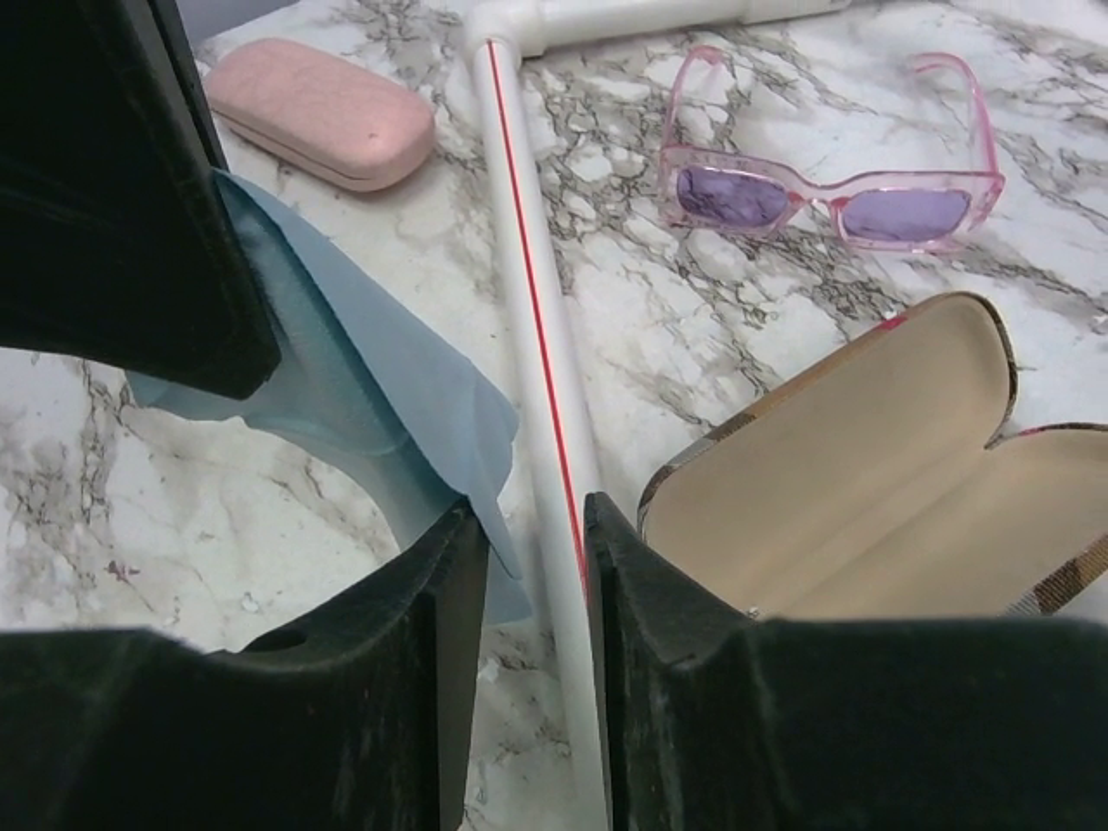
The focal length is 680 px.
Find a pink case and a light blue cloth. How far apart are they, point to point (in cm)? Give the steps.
Pink case: pixel (336, 120), depth ≈ 34.9 cm
Light blue cloth: pixel (367, 390), depth ≈ 12.5 cm
Offset across the image ≈ 17.0 cm
Depth offset = 34.9 − 12.5 = 22.4 cm
Straight-line distance = √(offset across the image² + depth offset²) = √(17.0² + 22.4²) = 28.1 cm
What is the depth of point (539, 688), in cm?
22.7
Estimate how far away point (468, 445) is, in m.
0.142
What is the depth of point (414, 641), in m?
0.080
